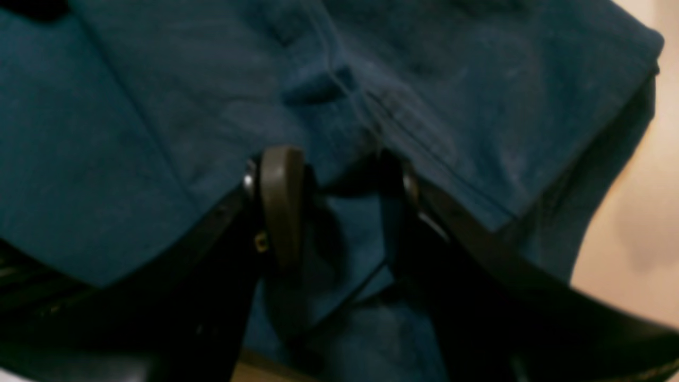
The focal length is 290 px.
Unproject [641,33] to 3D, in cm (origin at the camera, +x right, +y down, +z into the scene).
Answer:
(11.7, -6.1, 11.0)

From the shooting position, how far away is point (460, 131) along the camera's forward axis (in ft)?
0.37

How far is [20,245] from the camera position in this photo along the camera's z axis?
0.337 feet

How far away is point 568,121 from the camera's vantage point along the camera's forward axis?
4.21 inches

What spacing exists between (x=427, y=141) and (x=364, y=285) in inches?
2.33

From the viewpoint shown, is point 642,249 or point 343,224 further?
point 642,249

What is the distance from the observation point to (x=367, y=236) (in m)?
0.11

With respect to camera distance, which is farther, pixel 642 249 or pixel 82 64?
pixel 642 249

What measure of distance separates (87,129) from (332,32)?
0.10 m

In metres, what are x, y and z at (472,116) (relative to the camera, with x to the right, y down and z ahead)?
(0.052, -0.029, 0.113)

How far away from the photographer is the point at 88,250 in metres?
0.10

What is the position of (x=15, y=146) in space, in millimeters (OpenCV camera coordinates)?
(-120, -17, 105)

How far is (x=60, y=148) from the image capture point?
0.11 m

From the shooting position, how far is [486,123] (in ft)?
0.37

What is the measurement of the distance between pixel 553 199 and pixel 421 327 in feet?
0.24

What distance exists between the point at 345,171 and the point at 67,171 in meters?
0.10

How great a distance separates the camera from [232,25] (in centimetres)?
11.2

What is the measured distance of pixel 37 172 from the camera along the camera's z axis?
4.16 inches

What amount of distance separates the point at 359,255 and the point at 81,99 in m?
0.12

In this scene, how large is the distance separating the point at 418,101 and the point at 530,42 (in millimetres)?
51
